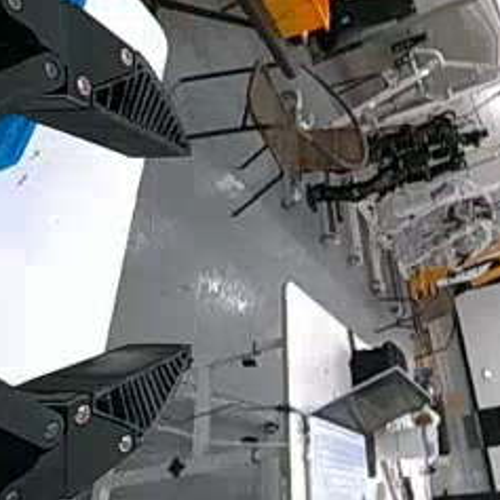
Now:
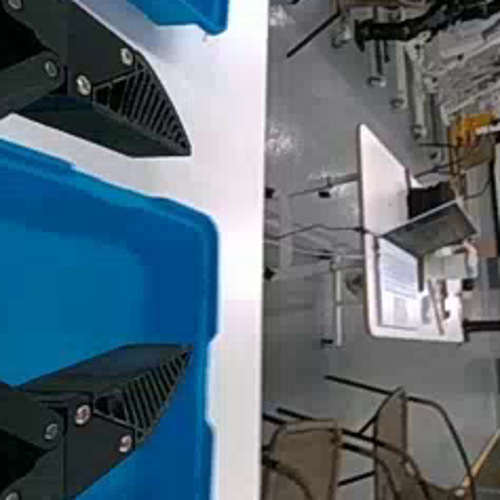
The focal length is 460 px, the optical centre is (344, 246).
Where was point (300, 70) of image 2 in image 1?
[247, 229]
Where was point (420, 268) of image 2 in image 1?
[370, 448]
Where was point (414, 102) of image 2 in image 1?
[371, 258]
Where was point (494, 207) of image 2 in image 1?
[464, 359]
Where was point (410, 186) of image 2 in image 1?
[354, 348]
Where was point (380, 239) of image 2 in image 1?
[311, 418]
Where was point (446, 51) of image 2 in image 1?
[400, 212]
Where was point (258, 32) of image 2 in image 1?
[125, 179]
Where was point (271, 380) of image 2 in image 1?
out of view
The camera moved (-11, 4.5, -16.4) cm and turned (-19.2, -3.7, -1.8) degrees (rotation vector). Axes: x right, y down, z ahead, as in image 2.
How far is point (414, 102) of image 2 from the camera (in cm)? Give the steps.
In image 1: (371, 258)
Lens distortion: small
Corrected for the turn = (371, 258) rotated by (19.2, 3.7, 1.8) degrees = (405, 100)
Shift in x = 405 − 414 = -9 px, too small to triangulate
Estimated depth ≈ 454.7 cm
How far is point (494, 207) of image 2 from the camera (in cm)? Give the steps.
In image 1: (464, 359)
Lens distortion: small
Corrected for the turn = (464, 359) rotated by (19.2, 3.7, 1.8) degrees = (492, 207)
Shift in x = 492 − 494 = -2 px, too small to triangulate
Estimated depth ≈ 964.5 cm
